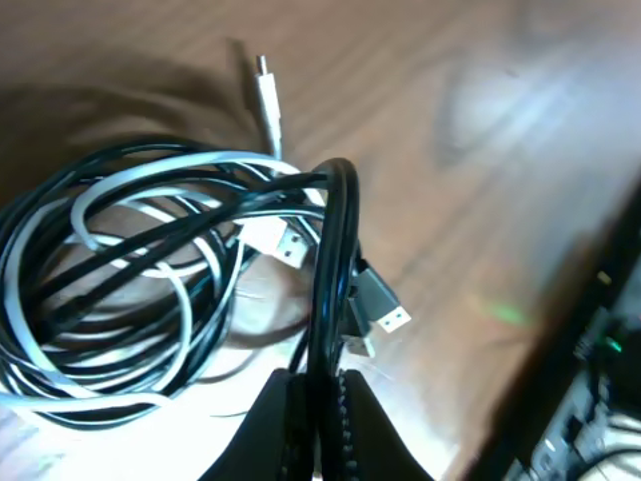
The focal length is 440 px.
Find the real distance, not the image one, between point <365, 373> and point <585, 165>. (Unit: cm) about 23.9 cm
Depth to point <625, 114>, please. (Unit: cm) about 35.1 cm
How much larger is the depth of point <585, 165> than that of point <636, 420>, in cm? about 4.6 cm
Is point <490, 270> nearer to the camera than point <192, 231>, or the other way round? point <192, 231>
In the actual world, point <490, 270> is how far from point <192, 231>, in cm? about 19.9 cm
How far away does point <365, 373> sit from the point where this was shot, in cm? about 22.0 cm
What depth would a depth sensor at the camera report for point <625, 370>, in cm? about 27.5 cm
